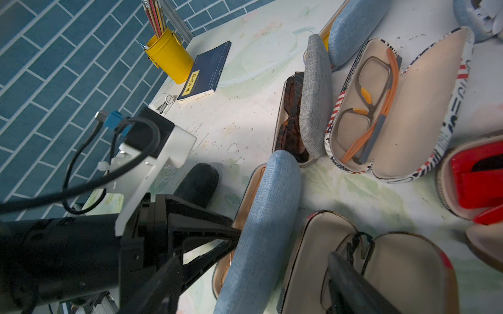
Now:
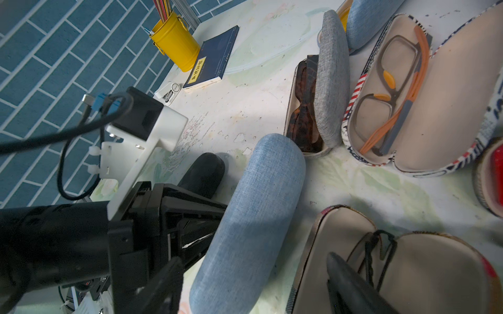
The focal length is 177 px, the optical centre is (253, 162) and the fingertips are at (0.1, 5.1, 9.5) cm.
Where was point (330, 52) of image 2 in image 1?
[314, 73]
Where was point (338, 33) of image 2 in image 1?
[321, 56]
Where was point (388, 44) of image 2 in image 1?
[364, 64]
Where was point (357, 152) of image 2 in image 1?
[339, 162]
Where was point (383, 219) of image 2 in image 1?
[363, 222]
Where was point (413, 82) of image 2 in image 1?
[386, 98]
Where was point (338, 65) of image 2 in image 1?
[321, 85]
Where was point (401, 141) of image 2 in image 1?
[378, 150]
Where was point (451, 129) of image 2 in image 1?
[418, 140]
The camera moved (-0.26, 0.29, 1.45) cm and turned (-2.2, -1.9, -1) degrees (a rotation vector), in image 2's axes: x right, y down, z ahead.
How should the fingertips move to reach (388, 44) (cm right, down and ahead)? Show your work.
Match in image 1: (364, 64)
Lens distortion: small, but non-square pixels can throw off triangulation
Estimated depth ≈ 19.0 cm
Right of the camera ≈ 14.6 cm
Down from the camera ≈ -11.9 cm
Offset = (right, down, depth) - fingertips = (14.6, -11.9, 19.0) - (0.1, 5.1, 9.5) = (14.5, -17.0, 9.5) cm
Between the fingers? no
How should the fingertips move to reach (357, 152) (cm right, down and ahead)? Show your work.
Match in image 1: (339, 162)
Lens distortion: small, but non-square pixels can throw off triangulation
Estimated depth ≈ 16.4 cm
Right of the camera = (x - centre x) × depth / focal length = (357 - 253) × 16.4 / 177 = 9.6 cm
Down from the camera = (y - centre y) × depth / focal length = (152 - 162) × 16.4 / 177 = -0.9 cm
Offset = (right, down, depth) - fingertips = (9.6, -0.9, 16.4) - (0.1, 5.1, 9.5) = (9.5, -6.0, 6.9) cm
Between the fingers? no
